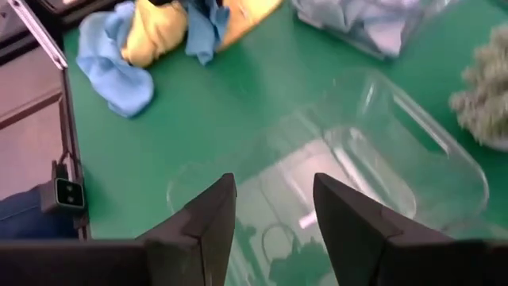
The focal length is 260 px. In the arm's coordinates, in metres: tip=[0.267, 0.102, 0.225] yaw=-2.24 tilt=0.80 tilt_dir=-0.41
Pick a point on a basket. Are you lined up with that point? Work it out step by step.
Basket: pixel (397, 160)
Spot straight below the gripper: (311, 232)
Offset right in the image ≈ 0.115 m
Offset up in the image ≈ 0.086 m
Image right, in the arm's axes = (cos(yaw), sin(yaw)) = (cos(-2.24), sin(-2.24)) = (-0.620, -0.784)
Image up, in the arm's axes = (-sin(yaw), cos(yaw)) = (0.784, -0.620)
Move = offset right × image right + offset up × image up = 0.115 × (-0.620, -0.784) + 0.086 × (0.784, -0.620) = (-0.004, -0.143) m
New position = tip + move = (0.267, 0.102) + (-0.004, -0.143) = (0.263, -0.041) m
Distance to move = √((-0.004)² + (-0.143)²) = 0.143 m
Lined up (within 0.02 m)? 0.143 ≥ 0.02, so no
